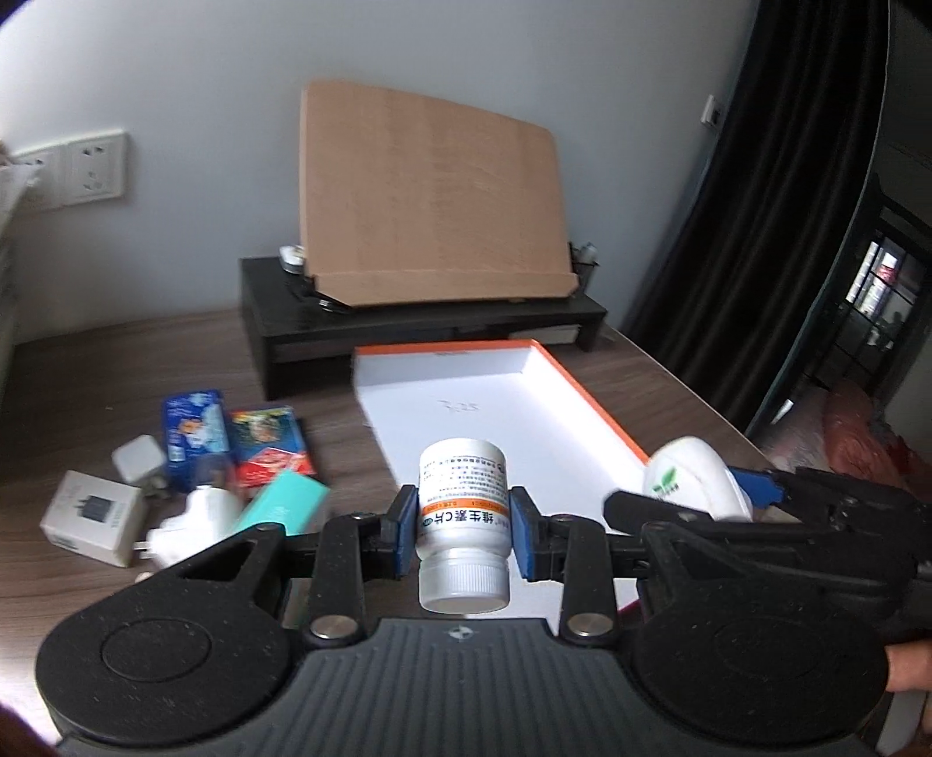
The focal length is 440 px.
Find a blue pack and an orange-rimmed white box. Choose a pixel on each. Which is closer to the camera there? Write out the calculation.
Blue pack: pixel (192, 416), depth ≈ 31.3 cm
Orange-rimmed white box: pixel (509, 395), depth ≈ 50.5 cm
Depths: 31.3 < 50.5
Answer: blue pack
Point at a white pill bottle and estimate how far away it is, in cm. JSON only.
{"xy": [464, 524], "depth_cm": 12.7}
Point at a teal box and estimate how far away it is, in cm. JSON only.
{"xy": [292, 498], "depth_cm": 20.5}
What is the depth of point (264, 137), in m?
0.417
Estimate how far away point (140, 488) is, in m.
0.256
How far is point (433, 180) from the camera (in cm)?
47.5
